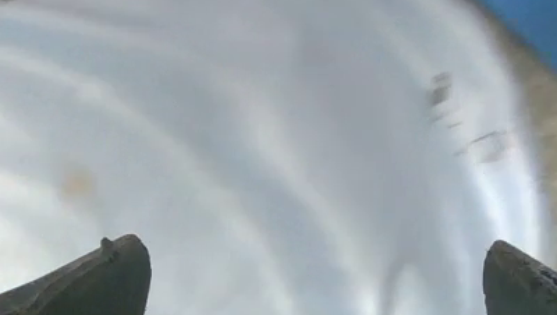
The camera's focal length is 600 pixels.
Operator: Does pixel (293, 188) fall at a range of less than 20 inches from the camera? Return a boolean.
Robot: True
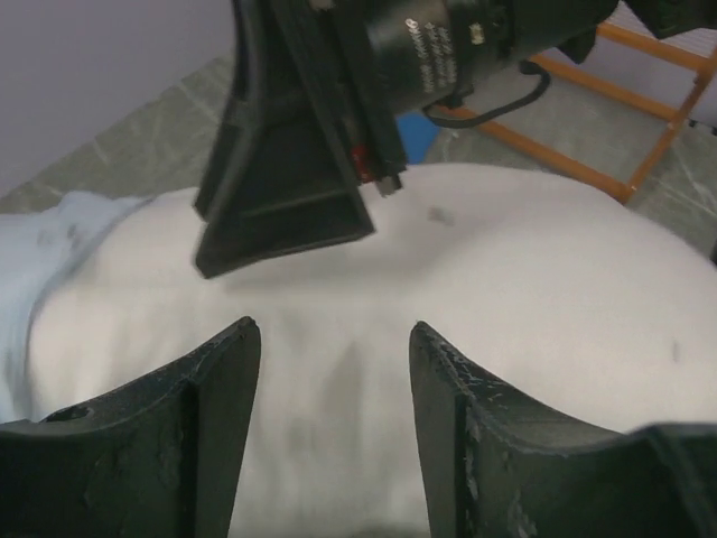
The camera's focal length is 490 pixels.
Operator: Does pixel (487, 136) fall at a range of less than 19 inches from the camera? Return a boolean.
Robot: False
